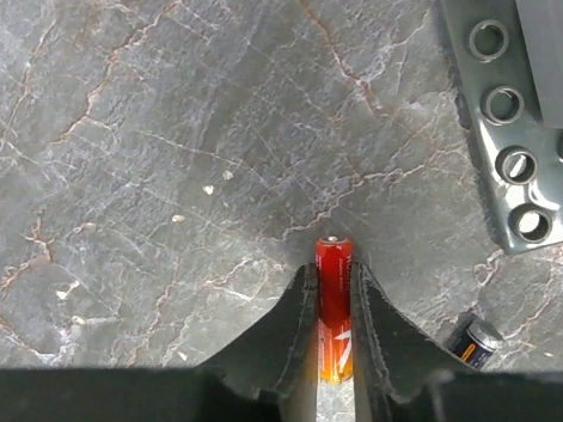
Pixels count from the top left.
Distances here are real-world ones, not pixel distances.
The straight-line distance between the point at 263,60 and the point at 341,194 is 0.043 m.
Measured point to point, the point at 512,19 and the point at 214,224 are 0.098 m apart.
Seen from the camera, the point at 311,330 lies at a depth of 0.099 m.
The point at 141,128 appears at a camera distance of 0.154 m.
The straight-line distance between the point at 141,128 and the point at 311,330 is 0.085 m.
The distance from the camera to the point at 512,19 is 0.120 m.
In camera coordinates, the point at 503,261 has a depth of 0.143 m.
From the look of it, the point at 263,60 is 0.143 m from the camera.
